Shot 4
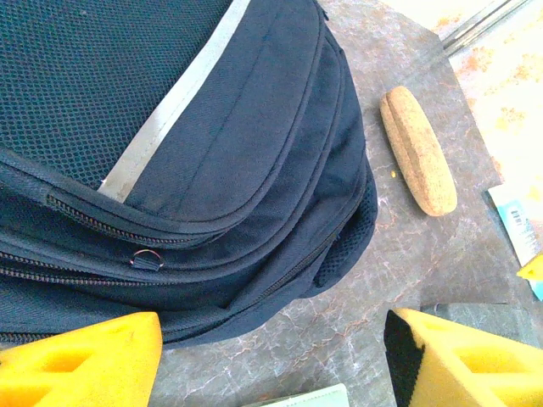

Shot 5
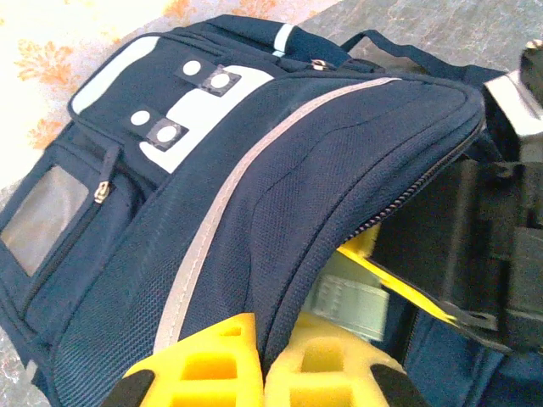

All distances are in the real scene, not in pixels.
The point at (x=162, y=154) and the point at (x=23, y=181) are 0.17 metres apart.
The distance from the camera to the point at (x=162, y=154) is 0.24 metres.
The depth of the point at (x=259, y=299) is 0.08 metres.
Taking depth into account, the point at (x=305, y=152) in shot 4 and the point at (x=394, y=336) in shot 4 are 0.13 metres apart.
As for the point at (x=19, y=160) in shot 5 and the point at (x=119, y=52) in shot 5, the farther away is the point at (x=19, y=160) in shot 5.
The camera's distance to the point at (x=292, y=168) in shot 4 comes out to 0.18 metres.
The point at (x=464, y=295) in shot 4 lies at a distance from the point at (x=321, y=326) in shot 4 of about 0.22 metres.
